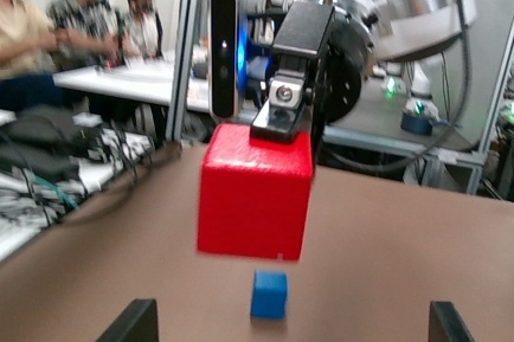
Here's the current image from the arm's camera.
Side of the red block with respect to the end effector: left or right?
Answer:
left
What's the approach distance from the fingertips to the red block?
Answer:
roughly 145 mm
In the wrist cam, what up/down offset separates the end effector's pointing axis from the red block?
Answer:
up 19 mm
